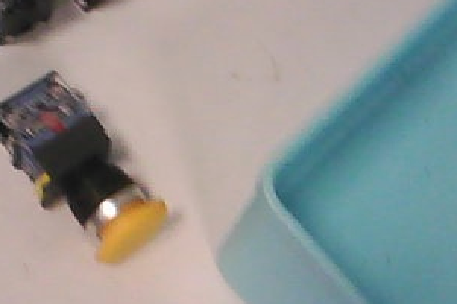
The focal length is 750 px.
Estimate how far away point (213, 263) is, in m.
0.351
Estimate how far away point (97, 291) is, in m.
0.332
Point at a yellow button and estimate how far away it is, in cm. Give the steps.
Position in the image: (138, 222)
Endpoints: (99, 260), (158, 201)
Size in pixels = √((158 - 99)² + (260 - 201)²) = 83 px
Actual size ≈ 3.7 cm
Depth = focal length × actual size / size in pixels = 750 × 3.7 / 83 = 33.4 cm
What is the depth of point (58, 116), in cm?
31.9
